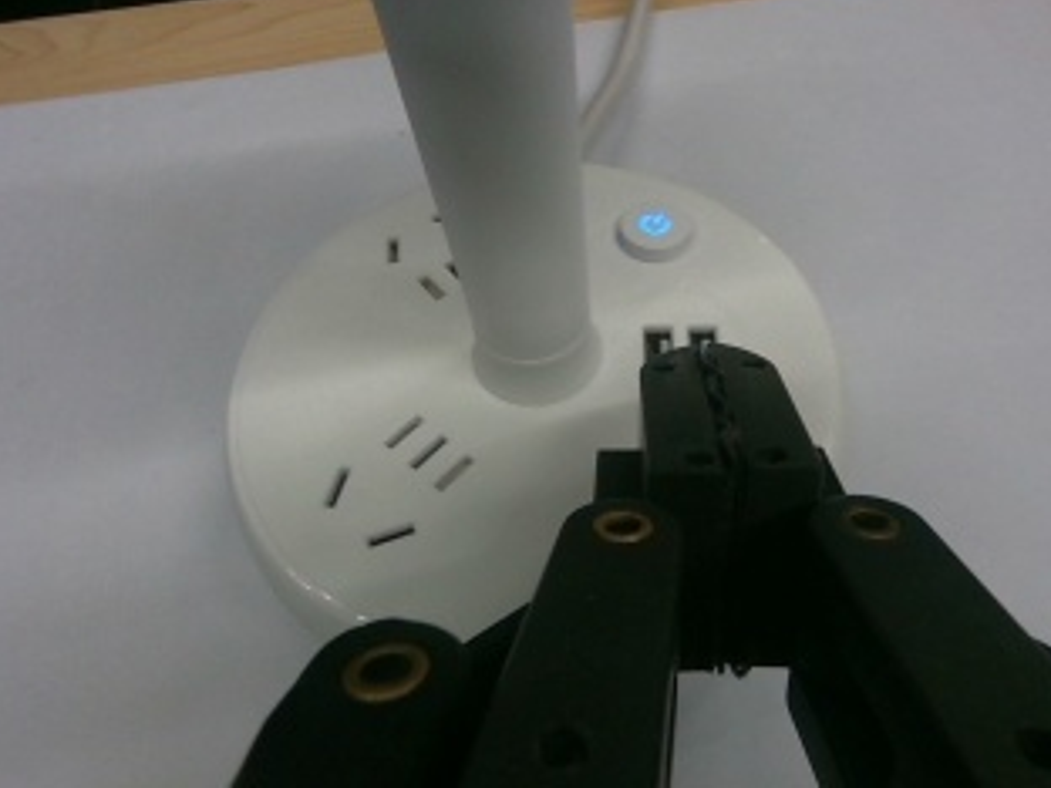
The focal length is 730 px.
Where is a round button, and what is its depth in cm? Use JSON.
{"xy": [655, 223], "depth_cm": 15.7}
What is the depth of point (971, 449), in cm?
16.2
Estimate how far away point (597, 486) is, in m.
0.09
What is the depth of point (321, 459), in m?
0.13
